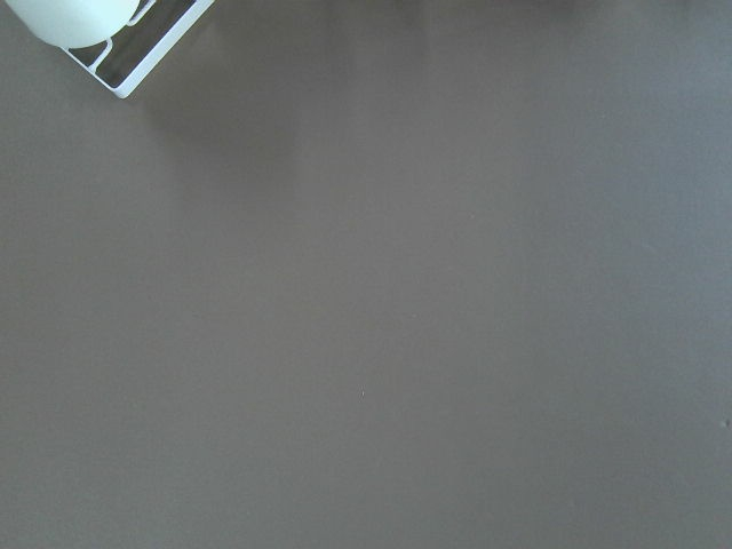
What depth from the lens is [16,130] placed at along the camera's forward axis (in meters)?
0.372

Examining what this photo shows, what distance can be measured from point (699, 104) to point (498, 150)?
5.83 inches

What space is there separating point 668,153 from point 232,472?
37.6 cm

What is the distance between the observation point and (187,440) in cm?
36.4

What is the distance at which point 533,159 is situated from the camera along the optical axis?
374mm

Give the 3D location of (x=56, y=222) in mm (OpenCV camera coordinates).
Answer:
(-216, -38, 370)

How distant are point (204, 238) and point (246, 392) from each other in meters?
0.111

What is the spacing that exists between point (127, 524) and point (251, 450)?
9.8 centimetres

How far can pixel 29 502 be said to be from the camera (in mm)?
362

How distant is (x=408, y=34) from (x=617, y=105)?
15.6 centimetres

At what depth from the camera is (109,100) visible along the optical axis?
14.71 inches

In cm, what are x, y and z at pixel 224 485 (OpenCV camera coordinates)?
(-9.7, 14.2, 36.3)

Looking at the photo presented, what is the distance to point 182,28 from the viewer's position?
37.4cm

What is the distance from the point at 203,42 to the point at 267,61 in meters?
0.047

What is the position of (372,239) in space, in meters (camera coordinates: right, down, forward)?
(0.004, -0.027, 0.371)

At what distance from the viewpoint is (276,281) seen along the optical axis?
1.212 ft

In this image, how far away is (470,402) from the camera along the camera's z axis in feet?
1.203

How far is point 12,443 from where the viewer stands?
36.3 cm
